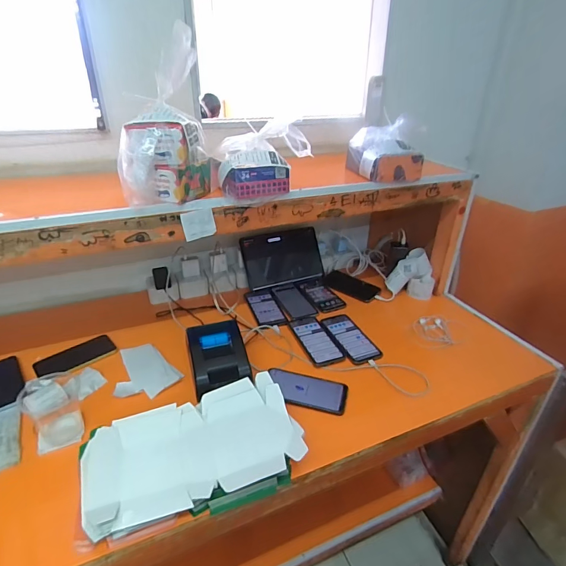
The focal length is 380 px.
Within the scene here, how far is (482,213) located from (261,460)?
1.452m

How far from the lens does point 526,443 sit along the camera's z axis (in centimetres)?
95.8

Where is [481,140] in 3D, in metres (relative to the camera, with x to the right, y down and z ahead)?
(0.682, -0.490, 1.299)

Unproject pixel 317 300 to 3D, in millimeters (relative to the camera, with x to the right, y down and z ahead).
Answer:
(94, 48, 1040)

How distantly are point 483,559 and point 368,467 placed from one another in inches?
33.36

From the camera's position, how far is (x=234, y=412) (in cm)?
66.9

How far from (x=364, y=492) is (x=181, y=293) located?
34.52 inches

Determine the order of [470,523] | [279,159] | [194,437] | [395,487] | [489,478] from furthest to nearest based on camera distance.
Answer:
[395,487]
[470,523]
[489,478]
[279,159]
[194,437]

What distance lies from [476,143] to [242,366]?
1.157 m

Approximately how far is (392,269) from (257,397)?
0.605 metres

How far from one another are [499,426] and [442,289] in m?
0.383

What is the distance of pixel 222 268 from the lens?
1067mm

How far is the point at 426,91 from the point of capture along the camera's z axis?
143.7 cm

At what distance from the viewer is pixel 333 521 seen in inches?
47.96

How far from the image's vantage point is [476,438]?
3.827 feet

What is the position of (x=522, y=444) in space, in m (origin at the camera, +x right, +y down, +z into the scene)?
(0.606, 0.407, 0.955)

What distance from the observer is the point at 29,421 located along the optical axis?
673 millimetres

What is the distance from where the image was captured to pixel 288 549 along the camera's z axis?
1.175m

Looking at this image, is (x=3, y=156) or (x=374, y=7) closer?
(x=3, y=156)

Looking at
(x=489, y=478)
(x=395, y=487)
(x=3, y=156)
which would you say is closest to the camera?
(x=3, y=156)

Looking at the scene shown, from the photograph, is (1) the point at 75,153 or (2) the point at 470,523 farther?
(2) the point at 470,523

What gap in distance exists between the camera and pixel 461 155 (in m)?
1.380

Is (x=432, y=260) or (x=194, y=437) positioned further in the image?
(x=432, y=260)
